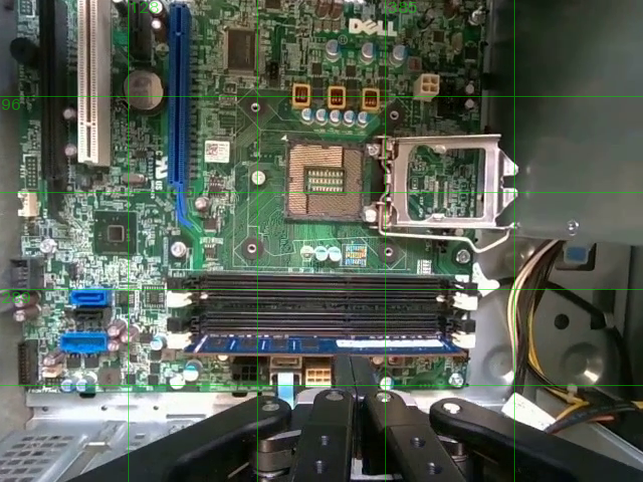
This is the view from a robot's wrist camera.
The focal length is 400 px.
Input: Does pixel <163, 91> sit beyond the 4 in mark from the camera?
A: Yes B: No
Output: A
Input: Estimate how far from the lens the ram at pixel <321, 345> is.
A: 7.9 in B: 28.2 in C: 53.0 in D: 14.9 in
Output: A
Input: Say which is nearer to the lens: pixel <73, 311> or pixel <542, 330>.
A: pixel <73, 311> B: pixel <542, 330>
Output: A
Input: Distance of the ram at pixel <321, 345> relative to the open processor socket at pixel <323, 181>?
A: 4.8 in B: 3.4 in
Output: B
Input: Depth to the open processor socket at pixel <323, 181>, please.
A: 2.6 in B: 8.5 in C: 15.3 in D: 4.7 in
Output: B
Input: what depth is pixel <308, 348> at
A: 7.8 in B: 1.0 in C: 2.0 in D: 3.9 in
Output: A
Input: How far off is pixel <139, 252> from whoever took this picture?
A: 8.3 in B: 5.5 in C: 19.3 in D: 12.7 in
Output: A
